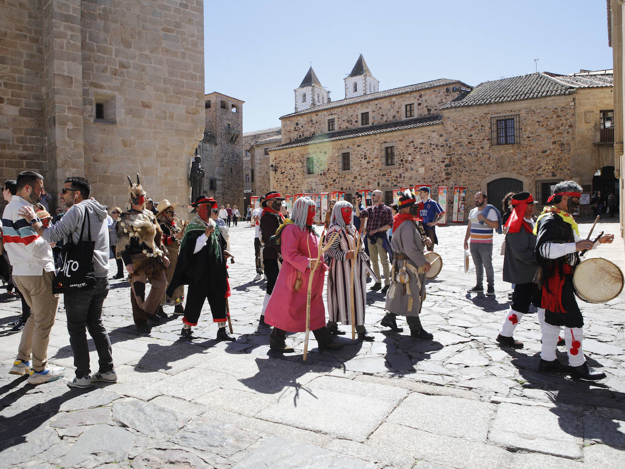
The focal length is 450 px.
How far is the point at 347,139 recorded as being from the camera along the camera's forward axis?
1300 inches

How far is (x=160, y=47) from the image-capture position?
13.7 m

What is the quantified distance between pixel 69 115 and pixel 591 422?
13.0 meters

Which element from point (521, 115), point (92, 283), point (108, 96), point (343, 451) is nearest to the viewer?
point (343, 451)

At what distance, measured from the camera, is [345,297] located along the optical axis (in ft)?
16.5

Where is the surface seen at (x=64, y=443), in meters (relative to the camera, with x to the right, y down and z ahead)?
(-1.58, 1.33, 2.82)

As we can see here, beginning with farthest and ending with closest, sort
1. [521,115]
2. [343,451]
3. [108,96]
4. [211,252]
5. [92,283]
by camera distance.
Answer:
[521,115] > [108,96] > [211,252] > [92,283] > [343,451]

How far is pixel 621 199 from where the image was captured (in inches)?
475

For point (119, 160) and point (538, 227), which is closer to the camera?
point (538, 227)

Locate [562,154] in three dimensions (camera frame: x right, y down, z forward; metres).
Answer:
(13.70, -4.37, 24.75)

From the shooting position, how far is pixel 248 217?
39205 millimetres

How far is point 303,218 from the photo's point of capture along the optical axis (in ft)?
15.0

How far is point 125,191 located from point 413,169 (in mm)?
20850

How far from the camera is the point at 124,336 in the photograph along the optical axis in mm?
5353

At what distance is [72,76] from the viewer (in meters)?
11.9

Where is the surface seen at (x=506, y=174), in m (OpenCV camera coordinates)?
(11.25, -3.49, 26.11)

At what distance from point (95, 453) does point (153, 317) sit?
10.7 ft

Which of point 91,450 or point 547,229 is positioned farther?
point 547,229

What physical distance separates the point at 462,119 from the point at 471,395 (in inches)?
1042

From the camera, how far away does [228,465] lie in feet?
8.44

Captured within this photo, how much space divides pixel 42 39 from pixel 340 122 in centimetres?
2608

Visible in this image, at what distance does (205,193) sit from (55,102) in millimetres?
31663

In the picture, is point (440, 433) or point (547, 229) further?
point (547, 229)
